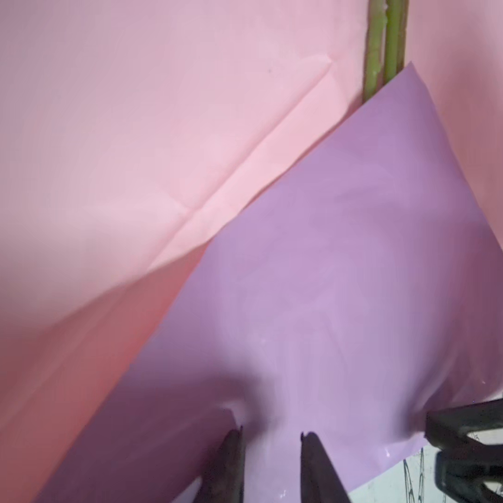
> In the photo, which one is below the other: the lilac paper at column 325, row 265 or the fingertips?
the fingertips
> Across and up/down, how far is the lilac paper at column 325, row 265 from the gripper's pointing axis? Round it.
right by 2 centimetres / up by 4 centimetres
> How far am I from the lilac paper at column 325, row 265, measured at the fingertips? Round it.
around 6 centimetres
